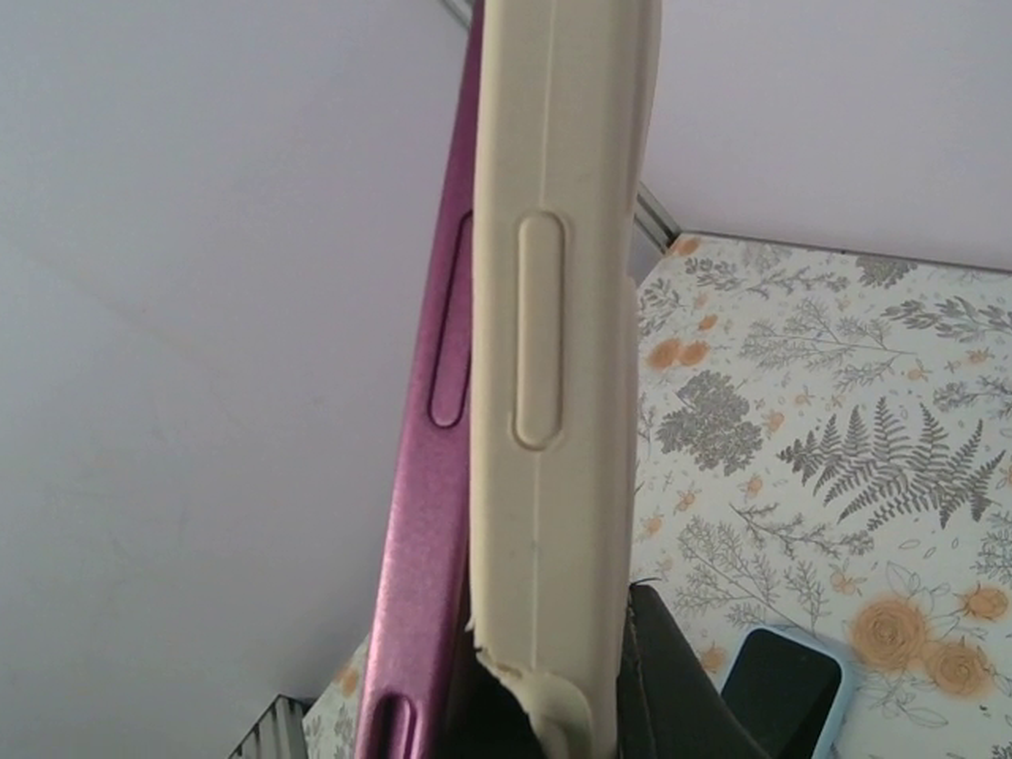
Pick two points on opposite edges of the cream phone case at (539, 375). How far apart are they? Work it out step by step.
Real span ~ 1.3 cm
Opposite edges: (472, 372), (635, 381)
Apparent span = sqrt((635 - 472)**2 + (381 - 372)**2) = 163 px
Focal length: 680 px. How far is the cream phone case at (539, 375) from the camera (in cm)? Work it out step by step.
Depth = focal length * real span / apparent span = 680 * 1.3 / 163 = 5.4 cm
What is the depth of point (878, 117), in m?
0.448
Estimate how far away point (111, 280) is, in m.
0.607
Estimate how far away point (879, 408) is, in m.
0.489
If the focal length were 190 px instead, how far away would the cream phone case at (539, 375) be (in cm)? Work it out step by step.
Depth = focal length * real span / apparent span = 190 * 1.3 / 163 = 1.5 cm
